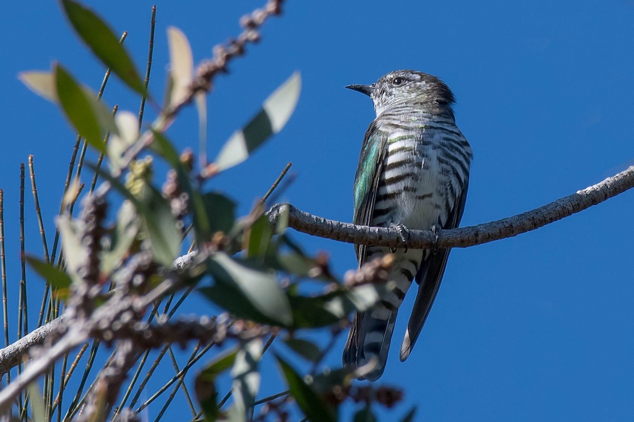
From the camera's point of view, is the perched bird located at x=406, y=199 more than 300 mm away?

yes

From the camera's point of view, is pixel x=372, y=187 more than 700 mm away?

no

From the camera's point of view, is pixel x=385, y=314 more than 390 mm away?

yes

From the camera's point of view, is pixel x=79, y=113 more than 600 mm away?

no

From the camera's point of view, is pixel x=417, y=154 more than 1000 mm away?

no

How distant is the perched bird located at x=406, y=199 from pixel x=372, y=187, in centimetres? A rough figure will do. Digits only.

2

